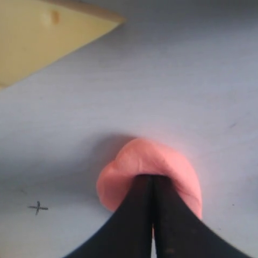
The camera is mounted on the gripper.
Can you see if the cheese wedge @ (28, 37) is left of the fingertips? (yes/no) yes
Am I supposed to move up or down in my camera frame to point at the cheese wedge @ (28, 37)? up
